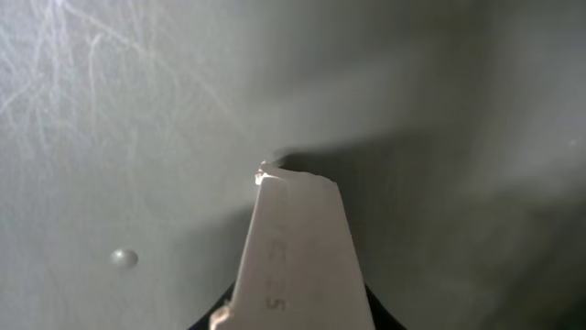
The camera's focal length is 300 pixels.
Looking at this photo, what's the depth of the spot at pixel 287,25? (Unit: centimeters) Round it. 10 cm
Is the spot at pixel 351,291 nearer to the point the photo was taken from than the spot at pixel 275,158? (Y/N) Y
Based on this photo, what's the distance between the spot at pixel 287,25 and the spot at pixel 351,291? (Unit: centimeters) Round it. 8 cm
